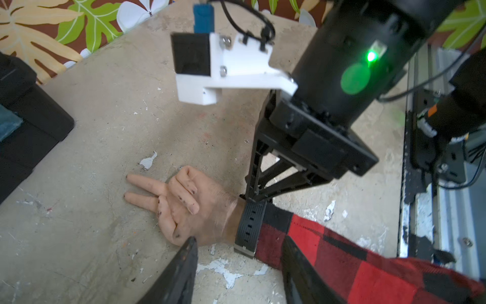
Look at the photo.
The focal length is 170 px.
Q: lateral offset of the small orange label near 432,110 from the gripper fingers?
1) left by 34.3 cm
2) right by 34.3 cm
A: 2
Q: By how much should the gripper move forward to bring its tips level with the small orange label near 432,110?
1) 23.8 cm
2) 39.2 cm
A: 1
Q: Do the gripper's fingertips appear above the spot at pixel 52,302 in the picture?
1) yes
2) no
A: 1
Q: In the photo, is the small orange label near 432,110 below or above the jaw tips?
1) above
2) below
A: 1
